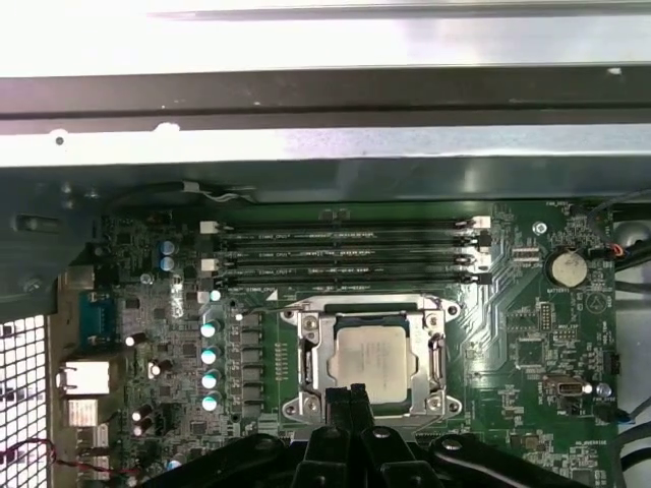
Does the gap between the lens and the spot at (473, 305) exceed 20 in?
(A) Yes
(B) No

B

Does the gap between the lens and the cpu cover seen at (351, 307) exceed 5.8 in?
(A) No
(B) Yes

B

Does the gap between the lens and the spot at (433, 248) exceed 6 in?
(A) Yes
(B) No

A

